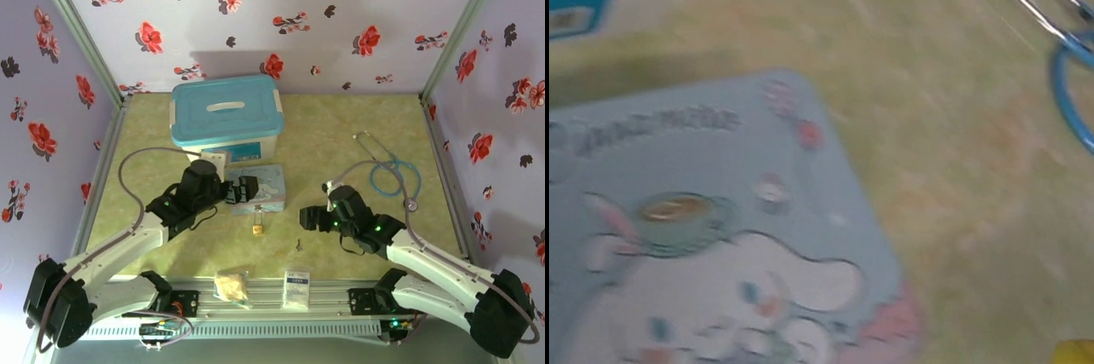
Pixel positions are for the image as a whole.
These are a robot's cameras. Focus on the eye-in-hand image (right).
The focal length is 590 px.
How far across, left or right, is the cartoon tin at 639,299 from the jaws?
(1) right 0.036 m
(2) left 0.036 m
(2)
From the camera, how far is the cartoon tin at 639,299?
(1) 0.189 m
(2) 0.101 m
(1)
